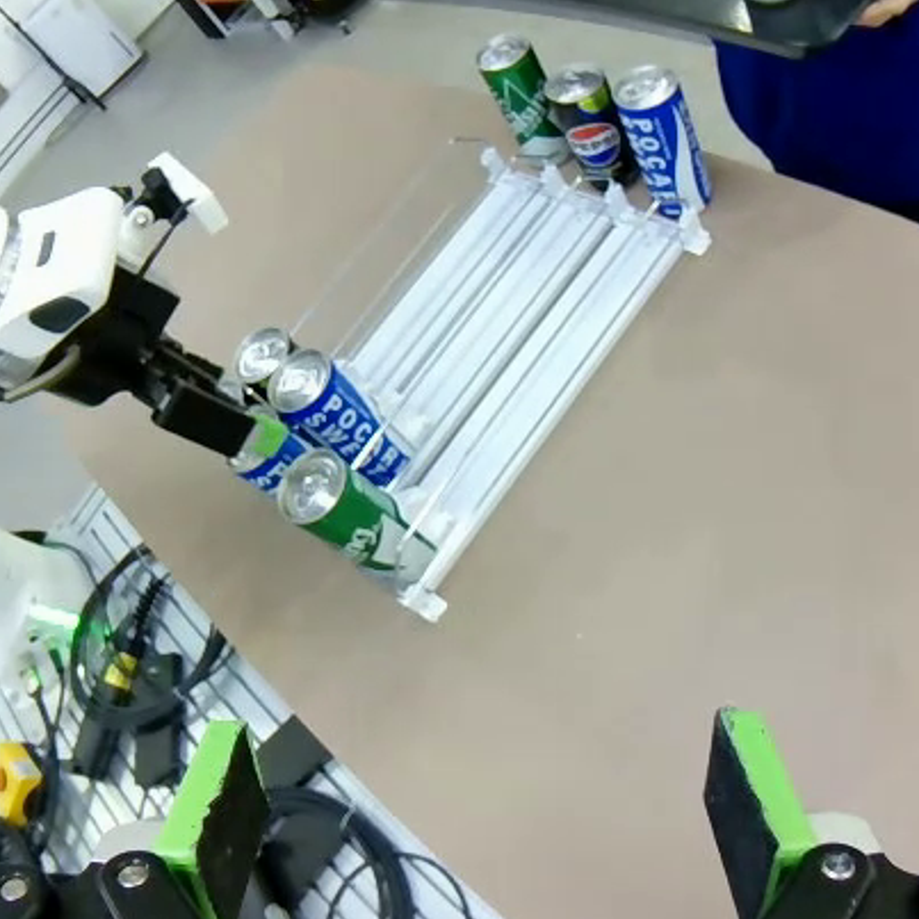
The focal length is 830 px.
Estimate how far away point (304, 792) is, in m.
0.736
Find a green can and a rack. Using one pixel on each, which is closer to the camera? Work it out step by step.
Green can: at (327, 498), depth ≈ 51.0 cm
Rack: at (468, 347), depth ≈ 69.3 cm
Compare the depths: 51.0 < 69.3
Closer: green can
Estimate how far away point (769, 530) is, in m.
0.538
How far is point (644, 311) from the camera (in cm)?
64.8
